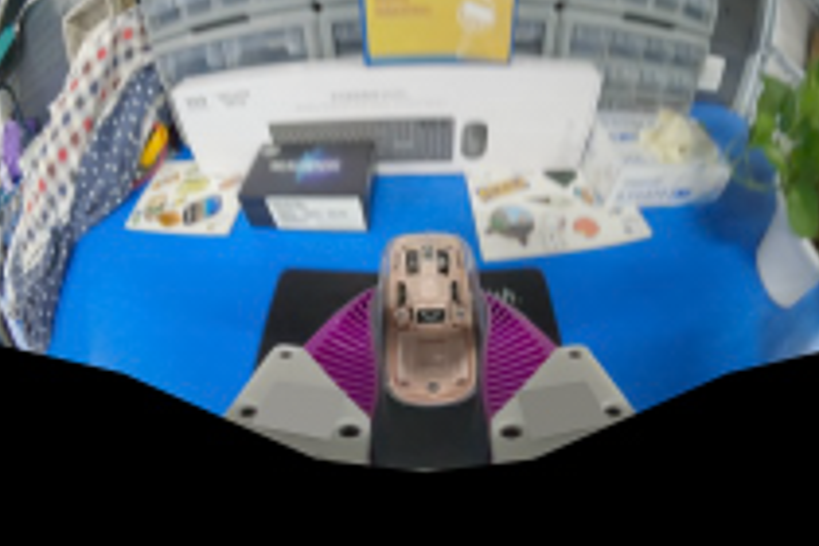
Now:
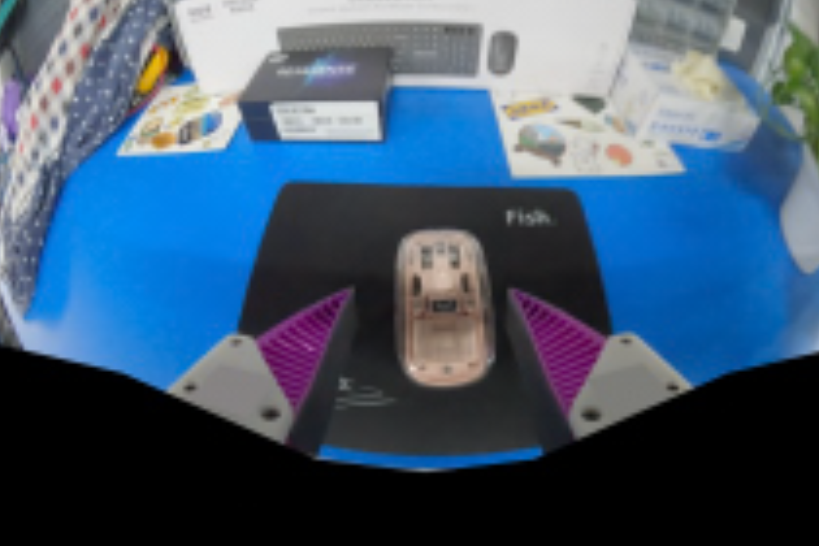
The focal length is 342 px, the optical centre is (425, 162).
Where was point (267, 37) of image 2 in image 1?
[259, 130]
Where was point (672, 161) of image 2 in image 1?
[640, 226]
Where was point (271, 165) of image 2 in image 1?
[269, 251]
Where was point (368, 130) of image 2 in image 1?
[354, 221]
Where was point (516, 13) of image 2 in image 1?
[485, 105]
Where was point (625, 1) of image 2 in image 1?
[591, 80]
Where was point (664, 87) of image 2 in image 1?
[630, 158]
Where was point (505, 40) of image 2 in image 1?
[476, 129]
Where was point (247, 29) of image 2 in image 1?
[241, 121]
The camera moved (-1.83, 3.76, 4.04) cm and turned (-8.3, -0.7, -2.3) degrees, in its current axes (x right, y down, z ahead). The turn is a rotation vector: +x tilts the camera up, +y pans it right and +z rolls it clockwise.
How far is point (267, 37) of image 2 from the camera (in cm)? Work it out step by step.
Match in image 1: (259, 130)
Lens distortion: too large to triangulate
Depth ≈ 33.9 cm
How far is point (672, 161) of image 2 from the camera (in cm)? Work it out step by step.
Match in image 1: (640, 226)
Lens distortion: too large to triangulate
Depth ≈ 31.0 cm
